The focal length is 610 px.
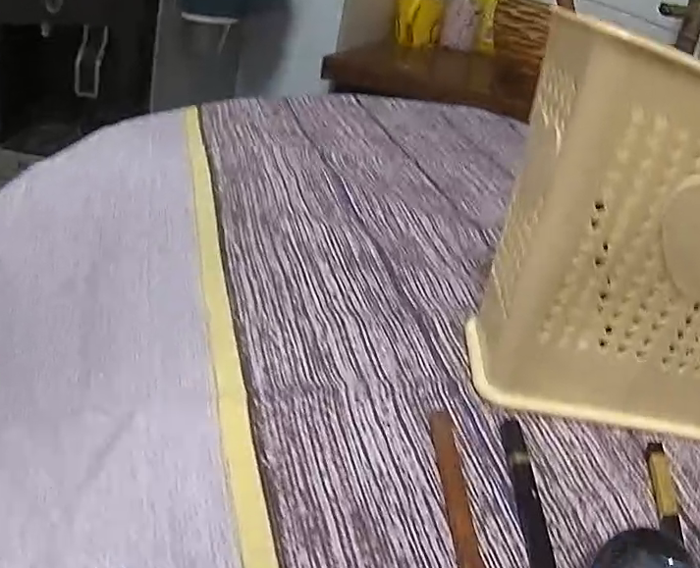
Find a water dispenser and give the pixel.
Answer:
(90, 9)

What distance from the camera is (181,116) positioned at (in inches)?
19.18

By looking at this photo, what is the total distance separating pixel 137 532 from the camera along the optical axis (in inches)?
6.47

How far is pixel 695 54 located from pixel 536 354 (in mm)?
1074

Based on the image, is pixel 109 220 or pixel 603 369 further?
pixel 109 220

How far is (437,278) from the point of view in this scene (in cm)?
31.8

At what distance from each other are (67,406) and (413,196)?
27.5 cm

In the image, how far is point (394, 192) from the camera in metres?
0.407

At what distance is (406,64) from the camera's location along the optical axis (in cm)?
88.8

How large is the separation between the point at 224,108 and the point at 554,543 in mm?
457

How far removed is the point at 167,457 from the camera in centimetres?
19.1

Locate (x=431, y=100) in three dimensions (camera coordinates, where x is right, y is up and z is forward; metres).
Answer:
(0.112, 0.265, 0.829)

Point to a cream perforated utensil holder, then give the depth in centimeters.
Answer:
[679, 244], 19.3 centimeters

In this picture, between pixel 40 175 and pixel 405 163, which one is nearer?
pixel 40 175

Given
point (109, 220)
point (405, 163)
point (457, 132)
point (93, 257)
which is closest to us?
point (93, 257)

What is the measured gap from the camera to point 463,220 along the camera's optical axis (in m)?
0.387

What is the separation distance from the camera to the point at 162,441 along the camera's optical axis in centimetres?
19.7

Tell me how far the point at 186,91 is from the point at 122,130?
16.98 inches

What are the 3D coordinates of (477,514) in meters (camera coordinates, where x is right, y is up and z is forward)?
(0.044, -0.078, 0.192)
